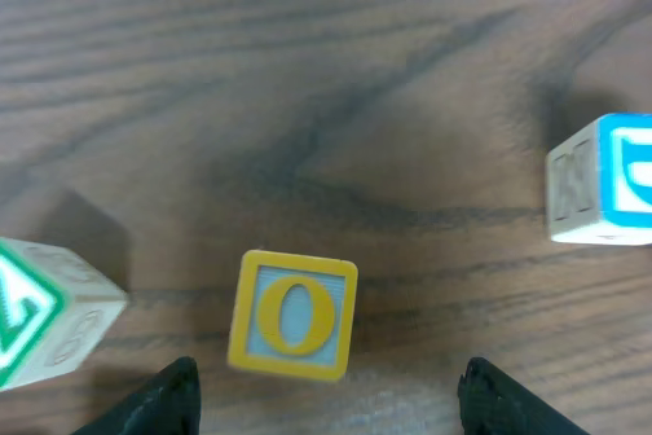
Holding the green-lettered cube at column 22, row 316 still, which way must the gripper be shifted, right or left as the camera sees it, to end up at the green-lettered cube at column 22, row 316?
left
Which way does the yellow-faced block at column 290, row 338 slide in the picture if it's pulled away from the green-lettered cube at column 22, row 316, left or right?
right
